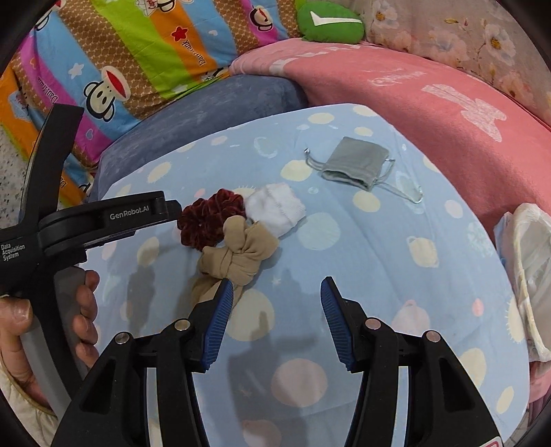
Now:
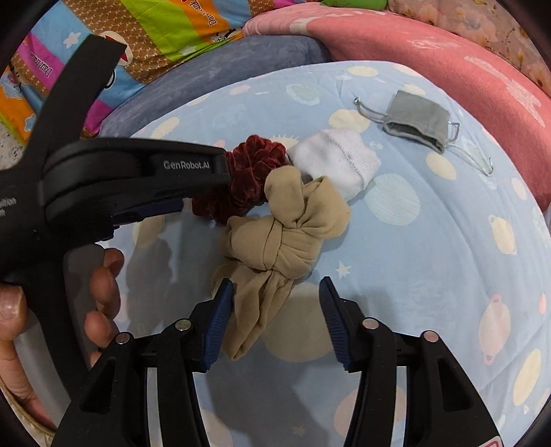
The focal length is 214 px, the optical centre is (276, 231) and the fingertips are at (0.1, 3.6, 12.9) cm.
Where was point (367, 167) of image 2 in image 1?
[293, 211]
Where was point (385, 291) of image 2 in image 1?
[305, 296]
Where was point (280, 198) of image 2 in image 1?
[230, 236]
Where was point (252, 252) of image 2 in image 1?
[214, 268]
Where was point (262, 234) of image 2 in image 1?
[219, 257]
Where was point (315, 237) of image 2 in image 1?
[251, 258]
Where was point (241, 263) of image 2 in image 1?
[209, 275]
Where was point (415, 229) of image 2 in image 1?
[332, 252]
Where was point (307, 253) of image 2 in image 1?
[247, 269]
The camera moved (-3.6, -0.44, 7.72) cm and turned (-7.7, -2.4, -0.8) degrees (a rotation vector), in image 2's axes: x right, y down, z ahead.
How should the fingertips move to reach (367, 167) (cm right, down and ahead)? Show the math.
Same point in image 1: (293, 211)
Lens distortion: too large to triangulate
Depth ~ 13.3 cm
Right of the camera ~ 6.2 cm
Down from the camera ~ -4.4 cm
From the fingertips = (right, down, depth) - fingertips = (6.2, -4.4, 13.3) - (0.1, 3.6, 12.9) = (6.1, -8.0, 0.4) cm
Between the fingers? no
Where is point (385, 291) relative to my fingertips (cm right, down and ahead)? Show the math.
Same point in image 1: (305, 296)
Lens distortion: too large to triangulate
Depth ~ 12.0 cm
Right of the camera ~ 7.0 cm
Down from the camera ~ 3.9 cm
From the fingertips = (right, down, depth) - fingertips = (7.0, 3.9, 12.0) - (0.1, 3.6, 12.9) = (6.9, 0.3, -0.9) cm
Between the fingers? no
